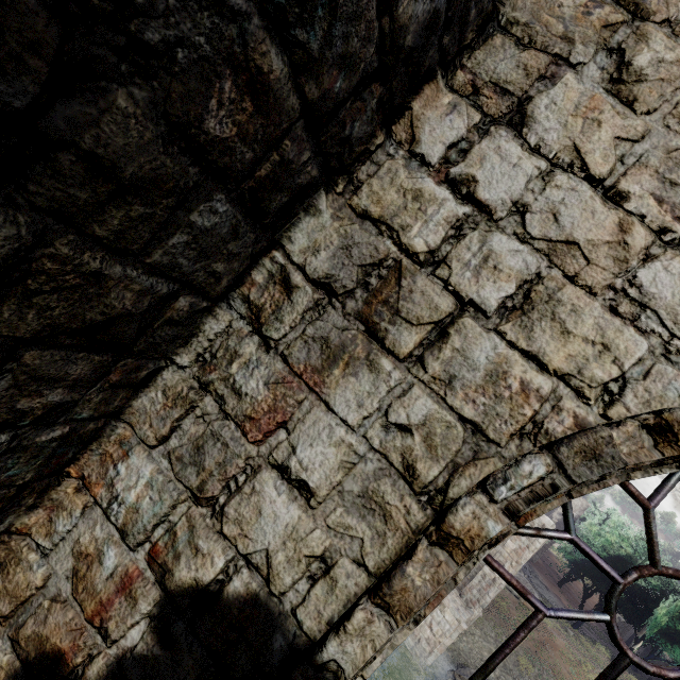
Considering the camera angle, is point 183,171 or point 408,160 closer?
point 183,171

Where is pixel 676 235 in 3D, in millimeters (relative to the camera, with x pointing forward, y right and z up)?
(1548, 1531, 476)

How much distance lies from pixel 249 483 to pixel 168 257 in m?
1.13

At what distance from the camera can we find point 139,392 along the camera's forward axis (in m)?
1.79

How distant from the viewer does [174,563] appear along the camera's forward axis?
67.6 inches

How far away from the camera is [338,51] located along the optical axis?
1201 millimetres

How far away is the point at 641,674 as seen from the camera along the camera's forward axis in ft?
102

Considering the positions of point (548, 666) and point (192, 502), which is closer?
point (192, 502)

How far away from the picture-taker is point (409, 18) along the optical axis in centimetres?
135

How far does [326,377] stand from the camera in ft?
5.62

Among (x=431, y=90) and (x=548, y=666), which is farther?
(x=548, y=666)

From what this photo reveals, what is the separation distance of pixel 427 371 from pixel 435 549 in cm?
78

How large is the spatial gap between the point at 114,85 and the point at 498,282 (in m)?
1.58

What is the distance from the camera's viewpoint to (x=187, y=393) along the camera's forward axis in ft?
5.95

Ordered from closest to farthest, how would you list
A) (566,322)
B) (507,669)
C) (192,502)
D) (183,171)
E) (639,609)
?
(183,171) → (566,322) → (192,502) → (507,669) → (639,609)

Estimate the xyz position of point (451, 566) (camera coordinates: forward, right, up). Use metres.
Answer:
(1.50, 0.49, -1.00)

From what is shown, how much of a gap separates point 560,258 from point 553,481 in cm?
102

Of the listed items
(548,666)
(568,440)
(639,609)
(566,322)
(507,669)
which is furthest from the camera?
(639,609)

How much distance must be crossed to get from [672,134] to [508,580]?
89.3 inches

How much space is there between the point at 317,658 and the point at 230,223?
6.29ft

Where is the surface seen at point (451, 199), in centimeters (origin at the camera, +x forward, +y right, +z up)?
(172, 56, 71)

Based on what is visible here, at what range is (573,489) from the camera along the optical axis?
158 centimetres

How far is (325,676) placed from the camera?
1.52m
